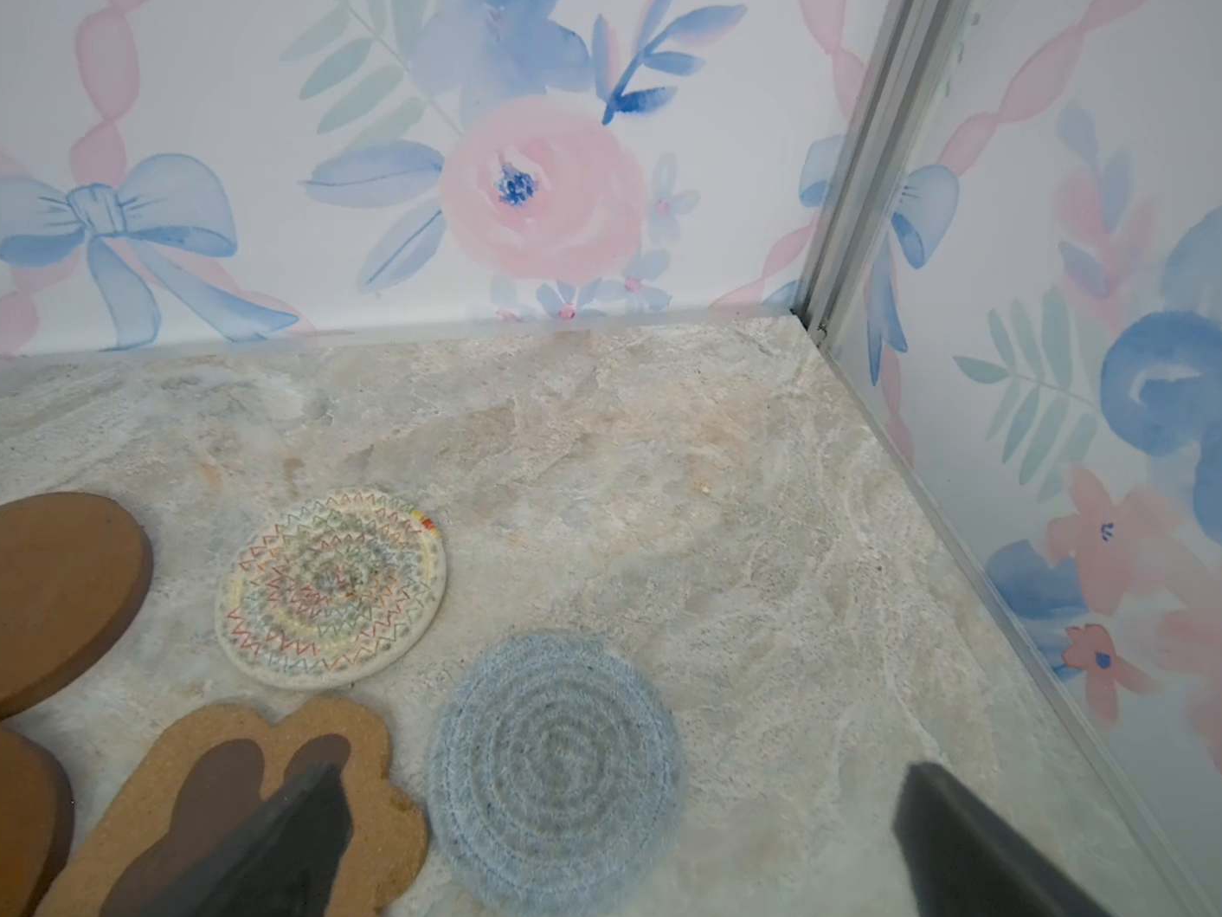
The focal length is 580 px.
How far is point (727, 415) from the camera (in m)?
0.393
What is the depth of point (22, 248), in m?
0.357
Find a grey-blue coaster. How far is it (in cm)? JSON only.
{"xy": [554, 749], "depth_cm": 24.6}
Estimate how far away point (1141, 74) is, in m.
0.268
